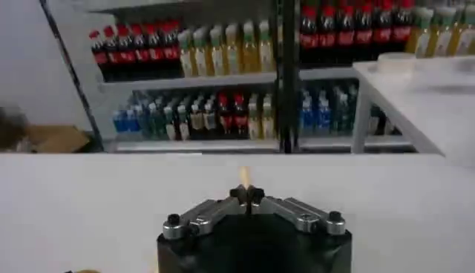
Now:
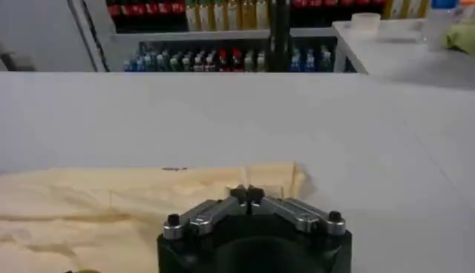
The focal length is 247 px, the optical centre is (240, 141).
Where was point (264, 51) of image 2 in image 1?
[270, 96]
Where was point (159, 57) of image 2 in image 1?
[151, 106]
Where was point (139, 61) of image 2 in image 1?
[129, 112]
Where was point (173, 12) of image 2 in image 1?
[166, 59]
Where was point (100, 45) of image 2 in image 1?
[84, 96]
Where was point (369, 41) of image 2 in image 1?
[413, 91]
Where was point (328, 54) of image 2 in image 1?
[345, 97]
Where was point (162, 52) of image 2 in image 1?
[156, 99]
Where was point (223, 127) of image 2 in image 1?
out of view
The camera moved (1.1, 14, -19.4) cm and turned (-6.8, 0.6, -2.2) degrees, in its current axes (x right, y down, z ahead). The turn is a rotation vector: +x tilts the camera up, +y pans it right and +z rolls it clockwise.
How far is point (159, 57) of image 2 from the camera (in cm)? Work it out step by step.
Match in image 1: (151, 106)
Lens distortion: small
With the camera's turn undone = (151, 106) rotated by (6.8, -0.6, 2.2) degrees = (148, 72)
Parallax in y = 72 - 57 = 15 px
Pixels from centre = 72 - 141 = -69 px
Depth = (focal length * move down - pixels from centre * move ahead) / parallax = (247 * 14 - (-69) * (-19.4)) / 15 = (3458 - 1338.6) / 15 = 2119.4 / 15 = 141.3 cm
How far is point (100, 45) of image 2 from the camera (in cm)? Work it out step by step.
Match in image 1: (84, 96)
Lens distortion: small
With the camera's turn undone = (84, 96) rotated by (6.8, -0.6, 2.2) degrees = (78, 58)
Parallax in x = 78 - 100 = -22 px
Pixels from centre = 78 - 240 = -162 px
Depth = (focal length * move right - pixels from centre * move ahead) / parallax = (247 * 1.1 - (-162) * (-19.4)) / (-22) = (271.7 - 3142.8) / (-22) = -2871.1 / (-22) = 130.5 cm
